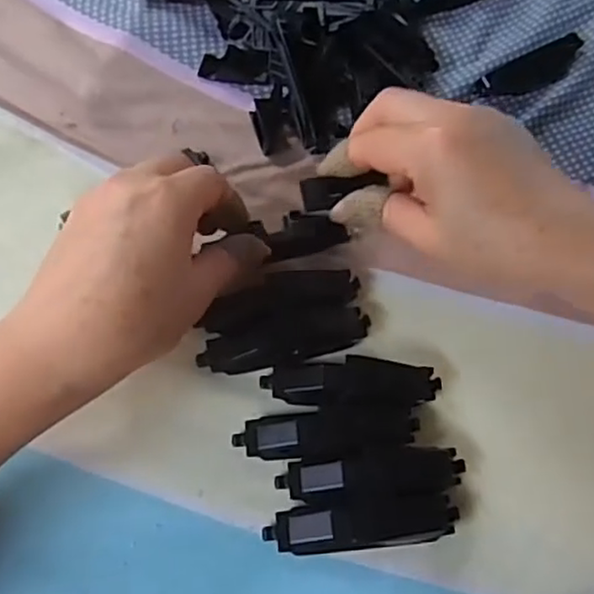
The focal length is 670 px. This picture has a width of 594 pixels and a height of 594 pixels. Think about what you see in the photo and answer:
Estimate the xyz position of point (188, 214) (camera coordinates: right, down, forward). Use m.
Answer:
(-0.044, -0.034, 0.273)

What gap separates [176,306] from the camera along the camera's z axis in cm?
27.1

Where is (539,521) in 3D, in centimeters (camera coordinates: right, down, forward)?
(10.9, 10.0, 30.8)

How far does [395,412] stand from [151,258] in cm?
13.0

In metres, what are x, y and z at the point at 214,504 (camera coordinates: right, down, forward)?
(-0.036, 0.089, 0.301)

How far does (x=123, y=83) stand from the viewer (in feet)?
1.238

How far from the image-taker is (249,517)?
0.297m

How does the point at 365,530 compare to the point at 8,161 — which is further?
the point at 8,161

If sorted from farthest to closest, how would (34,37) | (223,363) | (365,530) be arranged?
1. (34,37)
2. (223,363)
3. (365,530)

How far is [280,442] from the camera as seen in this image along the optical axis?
0.990 feet

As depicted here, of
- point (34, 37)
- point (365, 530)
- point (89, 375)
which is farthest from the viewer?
point (34, 37)

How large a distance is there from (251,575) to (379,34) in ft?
0.983

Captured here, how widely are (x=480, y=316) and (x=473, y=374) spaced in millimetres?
28

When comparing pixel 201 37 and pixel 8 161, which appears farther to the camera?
pixel 201 37

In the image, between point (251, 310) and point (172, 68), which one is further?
point (172, 68)

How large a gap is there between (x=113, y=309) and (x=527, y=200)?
0.165m

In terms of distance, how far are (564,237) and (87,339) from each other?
18.4 centimetres

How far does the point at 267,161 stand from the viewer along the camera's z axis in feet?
1.200

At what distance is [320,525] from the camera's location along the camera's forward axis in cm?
28.7

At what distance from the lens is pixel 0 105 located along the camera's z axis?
368 millimetres

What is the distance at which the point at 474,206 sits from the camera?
26.5cm

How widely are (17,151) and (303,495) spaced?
231 millimetres

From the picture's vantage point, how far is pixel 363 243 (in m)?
0.350
